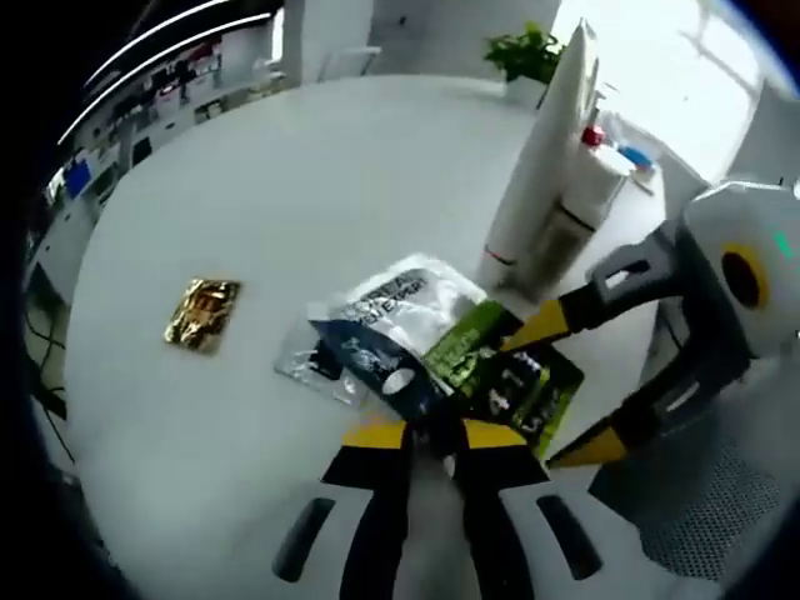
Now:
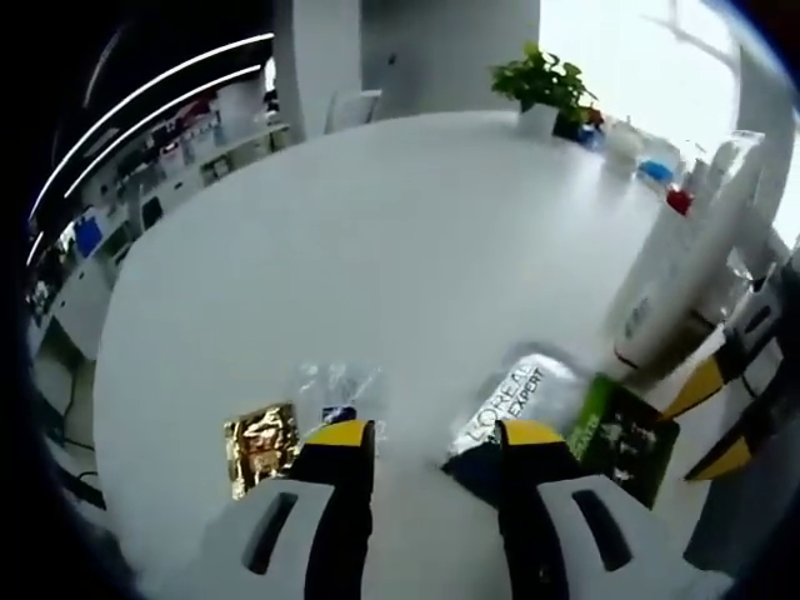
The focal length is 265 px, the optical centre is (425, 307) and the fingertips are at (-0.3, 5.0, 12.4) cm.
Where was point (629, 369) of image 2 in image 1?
[503, 267]
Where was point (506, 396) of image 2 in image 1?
[385, 294]
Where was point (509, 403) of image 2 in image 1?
[383, 300]
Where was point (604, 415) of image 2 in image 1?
[486, 334]
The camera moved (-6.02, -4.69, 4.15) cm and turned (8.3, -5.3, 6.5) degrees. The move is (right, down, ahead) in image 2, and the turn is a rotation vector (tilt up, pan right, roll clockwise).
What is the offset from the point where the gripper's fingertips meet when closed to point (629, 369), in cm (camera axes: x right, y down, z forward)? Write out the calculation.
Match in image 1: (503, 267)
Lens distortion: too large to triangulate
Depth by eye: about 13.3 cm
Right of the camera: about 13.4 cm
Down from the camera: about 4.1 cm
From the fingertips = (right, down, depth) - fingertips = (13.4, 4.1, 13.3) - (-0.3, 5.0, 12.4) = (13.7, -0.9, 0.9) cm
Between the fingers? no
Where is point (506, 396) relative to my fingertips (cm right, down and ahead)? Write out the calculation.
Match in image 1: (385, 294)
Lens distortion: small
With the camera's turn undone = (385, 294) rotated by (-8.3, 5.3, -6.5) degrees = (411, 336)
Parallax in x = 411 - 506 = -95 px
Pixels from centre = 411 - 425 = -14 px
Depth = (focal length * move right - pixels from centre * move ahead) / parallax = (265 * (-6.02) - (-14) * 4.15) / (-95) = (-1595.3 - (-58.1)) / (-95) = -1537.2 / (-95) = 16.2 cm
Right of the camera: about 5.4 cm
Down from the camera: about 5.9 cm
From the fingertips = (right, down, depth) - fingertips = (5.4, 5.9, 16.2) - (-0.3, 5.0, 12.4) = (5.7, 0.9, 3.8) cm
Between the fingers? no
